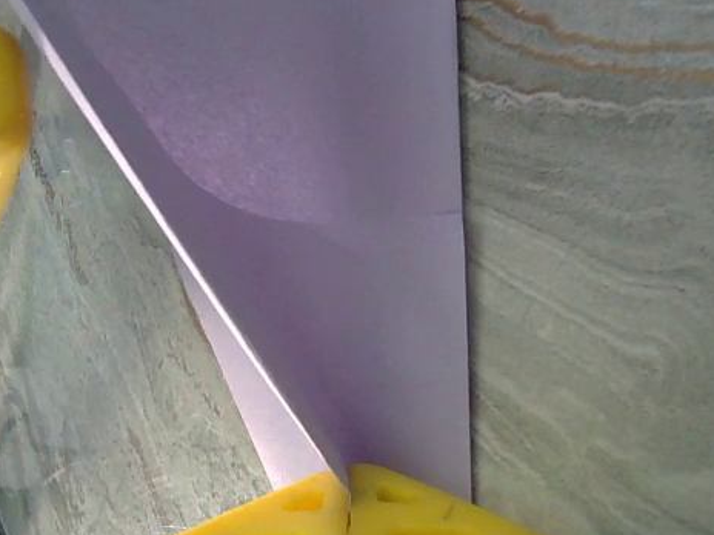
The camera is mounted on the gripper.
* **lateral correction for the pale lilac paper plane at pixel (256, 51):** Left.
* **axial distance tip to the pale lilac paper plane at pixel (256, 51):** 35 mm.
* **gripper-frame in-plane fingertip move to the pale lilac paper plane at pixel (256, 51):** 15 mm left, 63 mm up.
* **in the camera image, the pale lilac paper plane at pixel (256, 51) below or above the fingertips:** Above.
